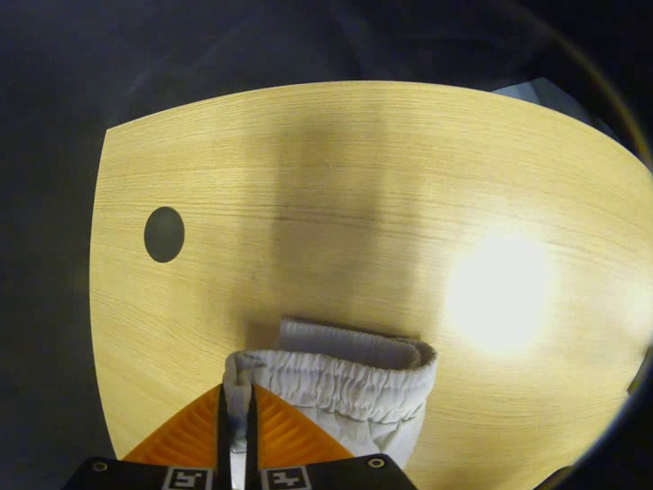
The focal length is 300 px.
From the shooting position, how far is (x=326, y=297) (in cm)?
19.1

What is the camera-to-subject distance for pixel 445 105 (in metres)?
0.17

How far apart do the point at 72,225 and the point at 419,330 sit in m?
0.38

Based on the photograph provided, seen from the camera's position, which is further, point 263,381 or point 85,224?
point 85,224

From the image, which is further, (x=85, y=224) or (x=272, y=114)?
(x=85, y=224)

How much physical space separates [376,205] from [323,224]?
0.04m

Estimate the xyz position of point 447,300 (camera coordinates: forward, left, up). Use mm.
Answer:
(171, -80, -37)

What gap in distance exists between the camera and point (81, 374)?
9.51 inches

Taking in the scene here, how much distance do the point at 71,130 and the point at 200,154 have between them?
198 mm

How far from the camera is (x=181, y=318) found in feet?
0.72

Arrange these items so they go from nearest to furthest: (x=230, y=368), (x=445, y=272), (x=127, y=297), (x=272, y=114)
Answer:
1. (x=230, y=368)
2. (x=445, y=272)
3. (x=272, y=114)
4. (x=127, y=297)

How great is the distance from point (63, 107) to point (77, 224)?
0.573 feet

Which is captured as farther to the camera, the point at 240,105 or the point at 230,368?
the point at 240,105

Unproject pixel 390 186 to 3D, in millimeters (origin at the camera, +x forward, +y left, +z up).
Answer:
(183, -44, 43)

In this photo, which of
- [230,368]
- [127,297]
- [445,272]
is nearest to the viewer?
[230,368]

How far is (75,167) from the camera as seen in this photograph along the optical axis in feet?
0.78

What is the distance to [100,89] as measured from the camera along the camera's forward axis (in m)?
0.23

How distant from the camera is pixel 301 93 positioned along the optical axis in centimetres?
20.3

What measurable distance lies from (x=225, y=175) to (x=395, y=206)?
0.432 ft

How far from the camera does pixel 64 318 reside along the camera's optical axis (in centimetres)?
22.9

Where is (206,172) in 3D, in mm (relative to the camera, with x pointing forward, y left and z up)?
(219, 96, 71)

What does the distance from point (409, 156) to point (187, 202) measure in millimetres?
181

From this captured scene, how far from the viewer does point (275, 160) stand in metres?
0.20
